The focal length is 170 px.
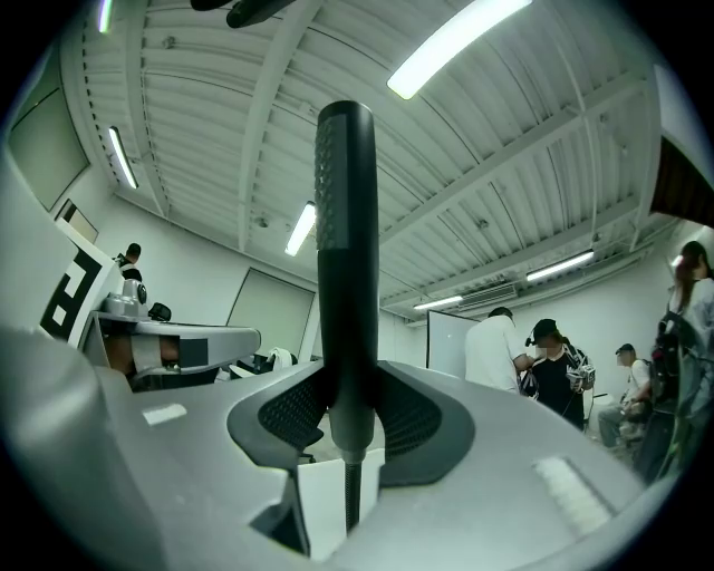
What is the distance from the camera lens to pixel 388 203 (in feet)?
5.872

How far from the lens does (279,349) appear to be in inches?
61.92

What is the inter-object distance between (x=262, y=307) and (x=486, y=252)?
4.001m

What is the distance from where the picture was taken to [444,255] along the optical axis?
2.434m

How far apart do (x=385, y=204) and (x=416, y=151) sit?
0.677 m

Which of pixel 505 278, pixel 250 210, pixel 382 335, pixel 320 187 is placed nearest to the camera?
pixel 320 187

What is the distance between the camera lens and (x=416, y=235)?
2.178 m

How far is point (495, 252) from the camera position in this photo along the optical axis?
211.3cm

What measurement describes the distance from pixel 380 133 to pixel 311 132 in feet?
1.979

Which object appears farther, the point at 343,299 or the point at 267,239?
the point at 267,239

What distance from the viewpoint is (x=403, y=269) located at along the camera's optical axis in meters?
2.952

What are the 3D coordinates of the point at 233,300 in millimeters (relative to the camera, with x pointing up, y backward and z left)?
(-378, -2738, 2285)

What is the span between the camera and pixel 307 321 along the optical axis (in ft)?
11.151

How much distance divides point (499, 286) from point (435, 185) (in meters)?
2.541

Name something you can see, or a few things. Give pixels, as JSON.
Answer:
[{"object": "thin black hose", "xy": [349, 496]}]

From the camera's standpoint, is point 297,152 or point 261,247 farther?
point 261,247

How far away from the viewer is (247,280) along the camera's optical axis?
2.993m

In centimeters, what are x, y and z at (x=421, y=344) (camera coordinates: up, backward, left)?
(-170.9, -419.6, -174.1)
